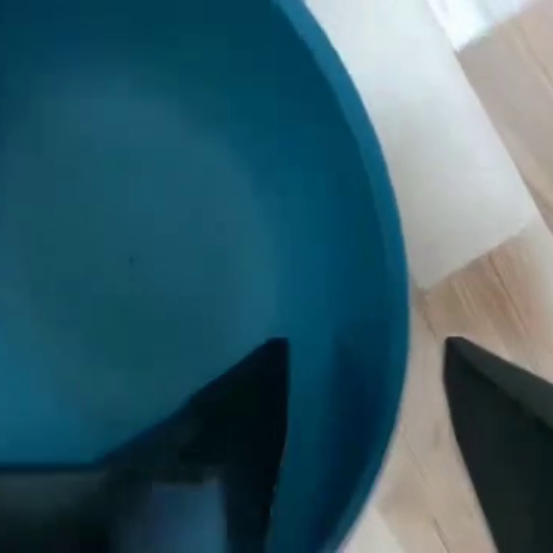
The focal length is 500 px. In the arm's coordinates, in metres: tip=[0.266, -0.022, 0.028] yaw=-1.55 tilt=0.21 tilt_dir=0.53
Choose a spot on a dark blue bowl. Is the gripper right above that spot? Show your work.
Dark blue bowl: pixel (115, 214)
Where the gripper would land: (371, 360)
Offset right in the image ≈ -0.070 m
Offset up in the image ≈ 0.030 m
Image right, in the arm's axes = (cos(yaw), sin(yaw)) = (cos(-1.55), sin(-1.55)) = (0.021, -1.000)
Image up, in the arm's axes = (-sin(yaw), cos(yaw)) = (1.000, 0.021)
Move = offset right × image right + offset up × image up = -0.070 × (0.021, -1.000) + 0.030 × (1.000, 0.021) = (0.029, 0.071) m
New position = tip + move = (0.266, -0.022) + (0.029, 0.071) = (0.295, 0.049) m
Distance to move = √(0.029² + 0.071²) = 0.077 m
Lined up (within 0.02 m)? 0.077 ≥ 0.02, so no
